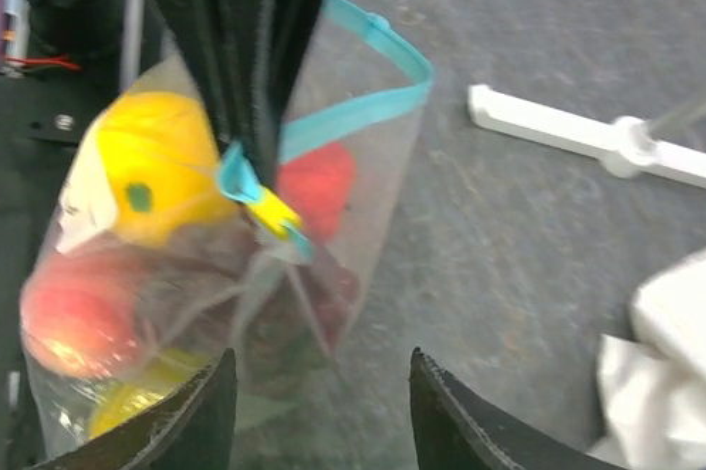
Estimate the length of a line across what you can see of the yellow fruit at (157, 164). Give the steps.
True size ≈ 6.0 cm
Opposite edges: (135, 93), (177, 226)
Size in pixels = √((177 − 135)² + (226 − 93)²) = 139 px
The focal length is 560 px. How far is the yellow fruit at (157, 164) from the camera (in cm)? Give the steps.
Distance = focal length × true size ÷ size in pixels = 560 × 6.0 ÷ 139 = 24.2 cm
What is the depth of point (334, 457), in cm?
40.9
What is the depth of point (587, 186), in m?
0.56
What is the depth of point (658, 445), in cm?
39.2
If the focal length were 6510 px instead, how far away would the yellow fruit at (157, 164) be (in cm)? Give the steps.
Distance = focal length × true size ÷ size in pixels = 6510 × 6.0 ÷ 139 = 281.0 cm
